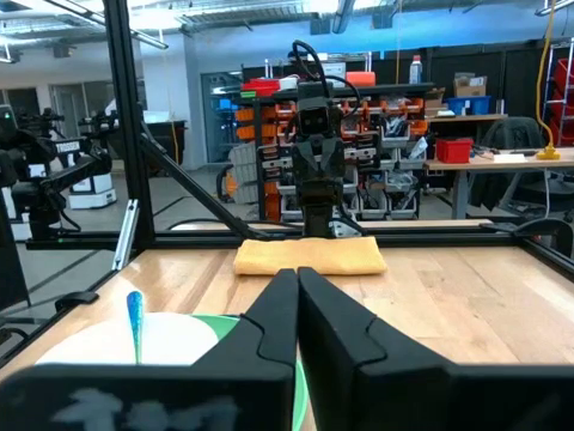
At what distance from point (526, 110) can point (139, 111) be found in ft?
14.243

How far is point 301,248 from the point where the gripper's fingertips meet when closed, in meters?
0.581

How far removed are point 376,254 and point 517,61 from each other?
169.43 inches

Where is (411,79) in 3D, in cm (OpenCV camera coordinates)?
(73.6, -80.6, 235.9)

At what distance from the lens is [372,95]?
2.237 metres

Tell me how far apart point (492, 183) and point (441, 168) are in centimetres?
100.3

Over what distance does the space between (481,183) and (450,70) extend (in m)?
1.640

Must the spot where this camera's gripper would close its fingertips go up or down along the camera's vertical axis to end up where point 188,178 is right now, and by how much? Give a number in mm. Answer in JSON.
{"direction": "up", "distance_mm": 92}

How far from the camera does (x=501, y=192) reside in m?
3.006

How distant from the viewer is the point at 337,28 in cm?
502.4

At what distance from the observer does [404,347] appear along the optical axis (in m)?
0.064

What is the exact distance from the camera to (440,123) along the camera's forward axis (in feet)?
12.877

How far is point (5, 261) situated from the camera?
2189 mm

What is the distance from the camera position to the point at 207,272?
66.3 centimetres

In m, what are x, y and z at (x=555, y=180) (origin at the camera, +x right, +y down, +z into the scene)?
(1.778, -0.235, 2.705)

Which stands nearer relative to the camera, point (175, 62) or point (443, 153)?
point (443, 153)

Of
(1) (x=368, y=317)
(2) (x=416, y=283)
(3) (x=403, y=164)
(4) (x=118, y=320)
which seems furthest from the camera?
(3) (x=403, y=164)

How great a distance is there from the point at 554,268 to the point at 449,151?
179.9cm

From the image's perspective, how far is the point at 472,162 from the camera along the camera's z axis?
2300 millimetres

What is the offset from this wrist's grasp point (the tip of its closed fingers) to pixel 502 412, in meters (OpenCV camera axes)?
(0.018, -0.001, -0.072)

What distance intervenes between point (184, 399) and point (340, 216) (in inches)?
30.89

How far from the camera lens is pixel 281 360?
5.8cm

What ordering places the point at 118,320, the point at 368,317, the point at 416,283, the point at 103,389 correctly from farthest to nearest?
the point at 416,283 > the point at 118,320 > the point at 368,317 > the point at 103,389

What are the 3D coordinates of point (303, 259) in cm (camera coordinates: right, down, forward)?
(2.6, 7.3, 65.7)

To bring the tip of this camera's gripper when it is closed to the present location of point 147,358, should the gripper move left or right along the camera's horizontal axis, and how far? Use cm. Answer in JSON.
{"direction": "left", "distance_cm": 13.0}

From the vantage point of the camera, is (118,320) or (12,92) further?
(12,92)
